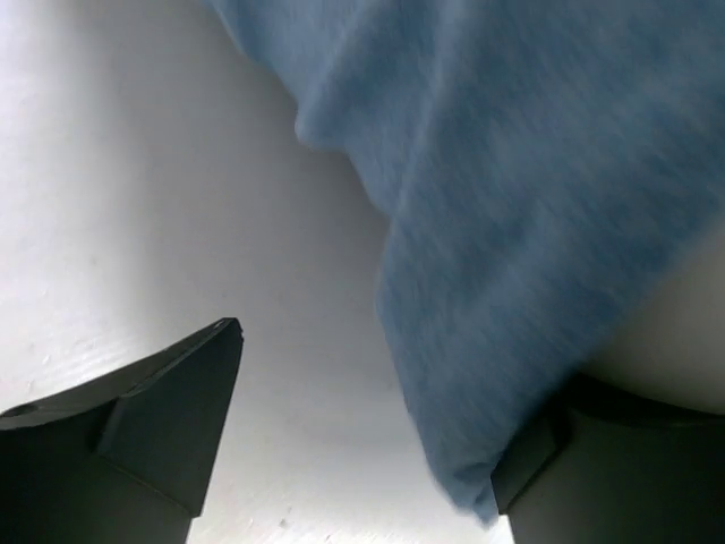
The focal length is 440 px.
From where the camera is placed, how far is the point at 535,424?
0.090 metres

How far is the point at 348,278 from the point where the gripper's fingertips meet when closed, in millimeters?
165

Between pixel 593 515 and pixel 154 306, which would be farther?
pixel 154 306

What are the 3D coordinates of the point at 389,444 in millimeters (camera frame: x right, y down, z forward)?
(15, 106, 281)

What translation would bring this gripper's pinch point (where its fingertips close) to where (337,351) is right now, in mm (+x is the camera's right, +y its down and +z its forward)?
(-13, 31, 138)

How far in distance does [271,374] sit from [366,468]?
0.082 meters

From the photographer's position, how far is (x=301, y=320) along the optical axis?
28.3 cm

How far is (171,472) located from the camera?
10.1 centimetres

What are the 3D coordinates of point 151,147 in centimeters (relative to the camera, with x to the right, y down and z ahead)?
(-13.4, -8.2, 27.5)

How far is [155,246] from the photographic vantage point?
254mm

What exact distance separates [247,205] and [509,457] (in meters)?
0.238

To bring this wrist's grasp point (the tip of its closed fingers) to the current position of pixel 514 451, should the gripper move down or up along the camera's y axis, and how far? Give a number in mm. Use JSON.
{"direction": "down", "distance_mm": 24}

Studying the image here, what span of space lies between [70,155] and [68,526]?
0.241 metres

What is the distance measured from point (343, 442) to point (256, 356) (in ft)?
0.243

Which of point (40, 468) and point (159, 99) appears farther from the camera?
point (159, 99)

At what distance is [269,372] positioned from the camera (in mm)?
260

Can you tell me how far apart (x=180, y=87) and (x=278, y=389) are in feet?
0.704

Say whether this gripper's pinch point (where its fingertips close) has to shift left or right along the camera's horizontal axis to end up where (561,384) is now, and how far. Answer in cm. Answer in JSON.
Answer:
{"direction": "right", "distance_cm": 4.4}

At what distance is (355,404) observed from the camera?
0.919 ft

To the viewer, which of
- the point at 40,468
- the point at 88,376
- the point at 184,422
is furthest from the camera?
the point at 88,376

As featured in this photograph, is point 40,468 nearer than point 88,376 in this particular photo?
Yes

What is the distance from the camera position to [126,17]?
302 mm

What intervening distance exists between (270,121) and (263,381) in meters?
0.192

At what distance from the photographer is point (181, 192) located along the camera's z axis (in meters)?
0.275

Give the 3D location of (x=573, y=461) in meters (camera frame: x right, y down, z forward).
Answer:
(0.035, 0.030, 0.073)

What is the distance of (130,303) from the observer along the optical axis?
0.777ft

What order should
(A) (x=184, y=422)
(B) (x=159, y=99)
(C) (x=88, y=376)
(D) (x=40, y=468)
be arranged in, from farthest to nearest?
(B) (x=159, y=99) > (C) (x=88, y=376) > (A) (x=184, y=422) > (D) (x=40, y=468)
